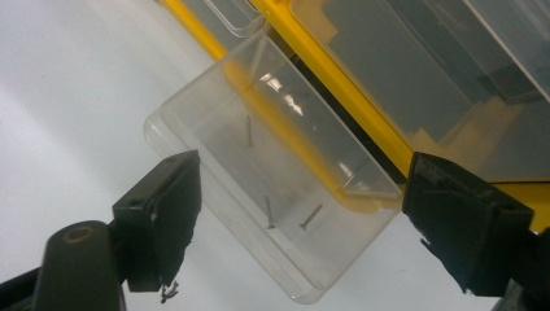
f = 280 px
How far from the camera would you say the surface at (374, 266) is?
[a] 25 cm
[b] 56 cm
[a]
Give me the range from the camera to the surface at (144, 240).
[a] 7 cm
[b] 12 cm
[a]
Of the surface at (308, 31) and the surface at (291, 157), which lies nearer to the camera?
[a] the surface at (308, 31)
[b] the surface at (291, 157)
[a]
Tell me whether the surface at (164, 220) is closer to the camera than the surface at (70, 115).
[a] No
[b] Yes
[b]
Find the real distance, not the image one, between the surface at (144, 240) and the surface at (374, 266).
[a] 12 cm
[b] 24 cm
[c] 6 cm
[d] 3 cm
[b]
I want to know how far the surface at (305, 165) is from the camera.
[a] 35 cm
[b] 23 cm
[b]
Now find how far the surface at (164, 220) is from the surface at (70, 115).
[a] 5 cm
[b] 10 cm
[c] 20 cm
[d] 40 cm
[c]
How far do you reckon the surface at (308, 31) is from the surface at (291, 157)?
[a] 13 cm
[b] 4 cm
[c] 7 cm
[a]
